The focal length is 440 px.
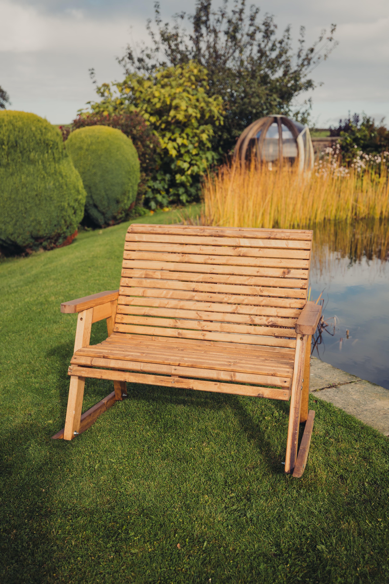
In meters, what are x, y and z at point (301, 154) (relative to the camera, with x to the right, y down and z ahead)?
(2.56, -3.30, 10.59)

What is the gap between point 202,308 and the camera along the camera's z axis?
2898 mm

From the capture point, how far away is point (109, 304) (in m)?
2.92

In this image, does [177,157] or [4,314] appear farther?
[177,157]

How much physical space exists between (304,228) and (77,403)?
5834 mm

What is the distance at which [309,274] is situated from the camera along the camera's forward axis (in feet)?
16.6

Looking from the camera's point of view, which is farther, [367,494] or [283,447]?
[283,447]

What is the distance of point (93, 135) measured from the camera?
9094 millimetres

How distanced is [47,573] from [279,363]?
1370mm

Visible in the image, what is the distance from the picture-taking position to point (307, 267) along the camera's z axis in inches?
107

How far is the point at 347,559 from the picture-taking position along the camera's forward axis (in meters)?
1.73

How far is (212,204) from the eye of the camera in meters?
6.75

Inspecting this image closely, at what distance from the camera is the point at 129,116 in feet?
33.6

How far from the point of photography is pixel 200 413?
288 cm

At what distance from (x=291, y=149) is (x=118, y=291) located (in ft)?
28.7

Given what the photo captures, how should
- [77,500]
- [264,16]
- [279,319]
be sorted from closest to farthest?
[77,500]
[279,319]
[264,16]

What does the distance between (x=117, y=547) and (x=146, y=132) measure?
9905 mm

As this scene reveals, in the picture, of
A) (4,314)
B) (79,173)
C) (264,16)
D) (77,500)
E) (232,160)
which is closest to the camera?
(77,500)

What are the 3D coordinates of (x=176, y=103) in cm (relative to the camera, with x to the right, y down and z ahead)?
(-42, -442, 1034)

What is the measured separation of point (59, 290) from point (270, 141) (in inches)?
285

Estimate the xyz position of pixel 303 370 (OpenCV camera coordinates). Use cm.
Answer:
(55, 40, 223)

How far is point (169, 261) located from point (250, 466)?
1431mm
